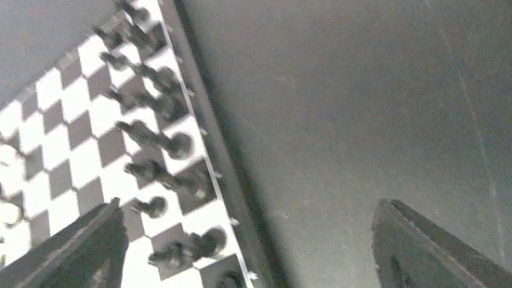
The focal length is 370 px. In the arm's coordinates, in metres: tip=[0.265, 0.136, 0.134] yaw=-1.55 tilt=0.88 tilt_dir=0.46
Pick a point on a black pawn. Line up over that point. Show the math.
Black pawn: at (154, 209)
Going straight down, the gripper lands at: (354, 217)
Error right in the picture: about -0.128 m
Error up in the picture: about 0.006 m
Picture right, in the arm's axes = (cos(yaw), sin(yaw)) = (cos(-1.55), sin(-1.55)) = (0.021, -1.000)
Picture up, in the arm's axes = (-sin(yaw), cos(yaw)) = (1.000, 0.021)
Move = error right * picture right + error up * picture up = -0.128 * (0.021, -1.000) + 0.006 * (1.000, 0.021) = (0.003, 0.128) m
Goal = tip + move = (0.265, 0.136) + (0.003, 0.128) = (0.268, 0.264) m
Distance to move = sqrt(0.003^2 + 0.128^2) = 0.128 m
Lined up to begin with (within 0.02 m)? 0.128 >= 0.02, so no
